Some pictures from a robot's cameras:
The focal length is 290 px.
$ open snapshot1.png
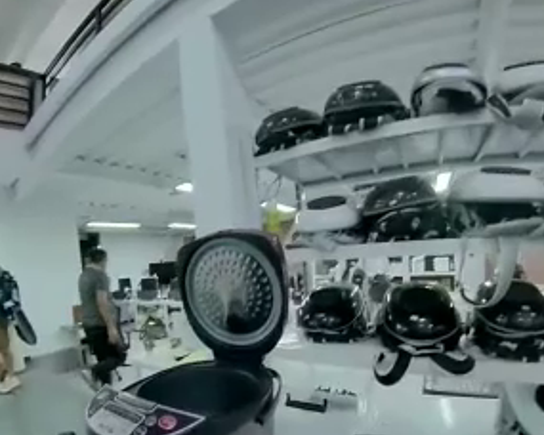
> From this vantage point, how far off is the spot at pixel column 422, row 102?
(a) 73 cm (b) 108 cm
(b)
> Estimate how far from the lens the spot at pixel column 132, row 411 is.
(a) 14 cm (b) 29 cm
(b)
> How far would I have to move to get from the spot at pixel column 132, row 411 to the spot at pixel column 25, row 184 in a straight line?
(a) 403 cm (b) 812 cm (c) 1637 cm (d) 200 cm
(a)
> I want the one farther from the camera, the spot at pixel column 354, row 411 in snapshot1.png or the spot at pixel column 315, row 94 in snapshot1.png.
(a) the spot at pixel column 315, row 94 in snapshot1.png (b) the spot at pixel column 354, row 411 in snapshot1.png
(a)
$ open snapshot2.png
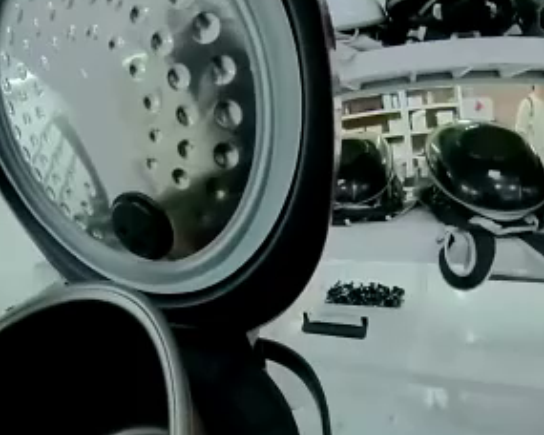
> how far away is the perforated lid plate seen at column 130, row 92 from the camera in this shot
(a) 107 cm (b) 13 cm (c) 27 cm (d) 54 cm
(b)
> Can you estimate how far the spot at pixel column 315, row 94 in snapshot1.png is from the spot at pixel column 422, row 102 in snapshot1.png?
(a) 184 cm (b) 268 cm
(a)
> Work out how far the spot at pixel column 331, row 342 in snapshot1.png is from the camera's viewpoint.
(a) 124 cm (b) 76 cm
(a)
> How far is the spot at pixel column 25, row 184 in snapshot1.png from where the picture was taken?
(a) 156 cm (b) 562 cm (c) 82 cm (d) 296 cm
(d)
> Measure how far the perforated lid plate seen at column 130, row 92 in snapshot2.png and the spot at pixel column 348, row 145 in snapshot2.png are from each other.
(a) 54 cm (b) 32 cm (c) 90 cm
(c)
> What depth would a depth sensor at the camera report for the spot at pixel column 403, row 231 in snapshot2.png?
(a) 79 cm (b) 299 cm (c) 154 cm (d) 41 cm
(a)
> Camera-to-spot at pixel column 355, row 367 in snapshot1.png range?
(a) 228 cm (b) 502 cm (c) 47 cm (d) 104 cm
(d)
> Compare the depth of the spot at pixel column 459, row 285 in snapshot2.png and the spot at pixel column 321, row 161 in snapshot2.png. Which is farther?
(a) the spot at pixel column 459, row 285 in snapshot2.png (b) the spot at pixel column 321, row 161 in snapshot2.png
(a)
